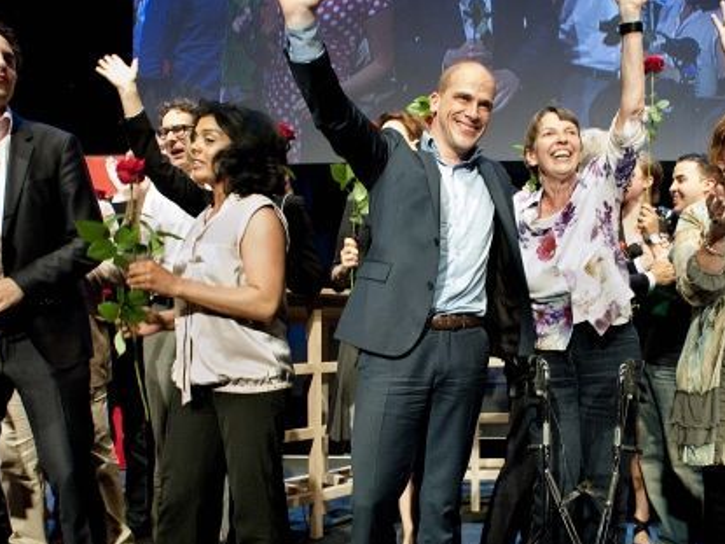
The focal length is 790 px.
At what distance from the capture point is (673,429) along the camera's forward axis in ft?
8.20

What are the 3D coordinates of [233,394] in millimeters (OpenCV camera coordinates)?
(-379, 363, 2374)

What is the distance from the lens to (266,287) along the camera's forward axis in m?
2.33

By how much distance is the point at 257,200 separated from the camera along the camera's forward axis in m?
2.42

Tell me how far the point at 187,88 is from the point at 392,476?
509cm

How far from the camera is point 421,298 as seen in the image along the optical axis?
7.36 ft

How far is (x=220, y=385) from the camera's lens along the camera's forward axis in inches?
93.8

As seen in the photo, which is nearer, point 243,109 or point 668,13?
point 243,109

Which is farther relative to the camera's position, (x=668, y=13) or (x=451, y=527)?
(x=668, y=13)

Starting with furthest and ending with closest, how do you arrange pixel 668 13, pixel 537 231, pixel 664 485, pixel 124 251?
1. pixel 668 13
2. pixel 664 485
3. pixel 537 231
4. pixel 124 251

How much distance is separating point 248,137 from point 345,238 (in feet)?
4.26

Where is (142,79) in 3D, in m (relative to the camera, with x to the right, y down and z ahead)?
(-1.81, -1.59, 6.82)

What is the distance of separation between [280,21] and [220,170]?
4526 mm

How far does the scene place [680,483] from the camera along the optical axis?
3266 mm

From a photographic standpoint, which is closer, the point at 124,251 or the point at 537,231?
the point at 124,251

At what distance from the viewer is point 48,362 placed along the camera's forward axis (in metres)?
2.67

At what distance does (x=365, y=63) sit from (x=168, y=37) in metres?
1.67

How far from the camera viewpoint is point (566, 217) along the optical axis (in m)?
2.72

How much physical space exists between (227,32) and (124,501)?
13.2 feet

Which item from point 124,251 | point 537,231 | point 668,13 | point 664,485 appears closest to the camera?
point 124,251

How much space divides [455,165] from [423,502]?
103cm

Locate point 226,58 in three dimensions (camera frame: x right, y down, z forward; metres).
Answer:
(-1.09, -1.73, 6.63)

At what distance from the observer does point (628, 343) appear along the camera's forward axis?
2639mm
